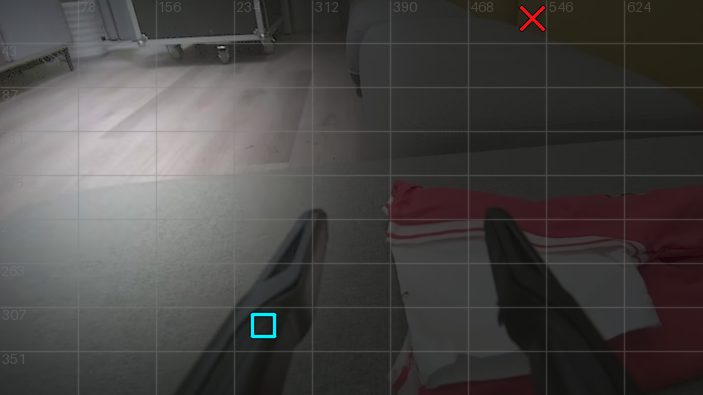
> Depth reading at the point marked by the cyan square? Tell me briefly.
Around 7.5 cm.
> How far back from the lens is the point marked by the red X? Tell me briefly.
Close to 135.0 cm.
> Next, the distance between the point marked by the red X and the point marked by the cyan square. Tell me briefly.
157.8 cm or so.
